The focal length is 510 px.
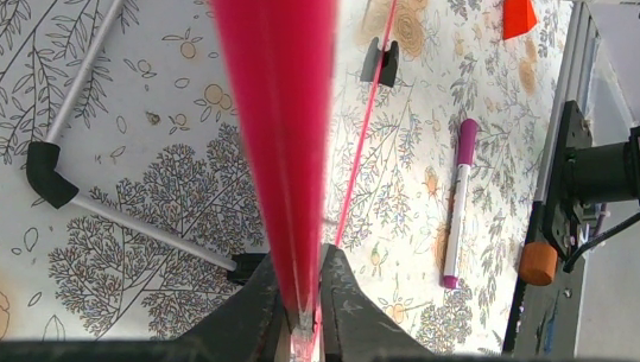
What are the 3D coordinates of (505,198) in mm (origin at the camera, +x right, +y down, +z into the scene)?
(169, 16, 469)

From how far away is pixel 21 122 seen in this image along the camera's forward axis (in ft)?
0.619

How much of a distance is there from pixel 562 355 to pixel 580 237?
0.137 m

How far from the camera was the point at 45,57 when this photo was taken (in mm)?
198

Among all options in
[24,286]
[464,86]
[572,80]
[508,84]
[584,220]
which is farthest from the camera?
[572,80]

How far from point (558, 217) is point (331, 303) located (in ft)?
1.612

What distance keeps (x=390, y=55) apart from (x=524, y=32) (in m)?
0.225

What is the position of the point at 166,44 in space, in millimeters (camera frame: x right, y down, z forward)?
(-72, -64, 238)

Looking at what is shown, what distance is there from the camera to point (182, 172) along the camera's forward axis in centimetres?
23.5

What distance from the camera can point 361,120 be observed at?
33.3 centimetres

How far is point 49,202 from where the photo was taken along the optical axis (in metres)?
0.190

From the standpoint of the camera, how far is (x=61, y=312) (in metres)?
0.189

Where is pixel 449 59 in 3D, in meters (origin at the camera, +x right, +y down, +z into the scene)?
(0.108, -0.101, 0.431)

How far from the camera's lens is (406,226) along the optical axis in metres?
0.354

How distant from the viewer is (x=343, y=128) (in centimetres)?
32.0

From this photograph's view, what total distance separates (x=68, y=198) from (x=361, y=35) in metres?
0.224

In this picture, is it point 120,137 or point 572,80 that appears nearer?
point 120,137

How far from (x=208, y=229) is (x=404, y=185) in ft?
0.540

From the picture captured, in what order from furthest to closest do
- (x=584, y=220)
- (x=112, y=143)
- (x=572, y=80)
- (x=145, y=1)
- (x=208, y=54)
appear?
(x=572, y=80), (x=584, y=220), (x=208, y=54), (x=145, y=1), (x=112, y=143)

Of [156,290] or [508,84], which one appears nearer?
[156,290]

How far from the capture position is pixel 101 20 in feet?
0.710

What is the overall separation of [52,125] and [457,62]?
0.339 meters

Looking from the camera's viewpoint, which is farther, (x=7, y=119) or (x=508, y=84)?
(x=508, y=84)
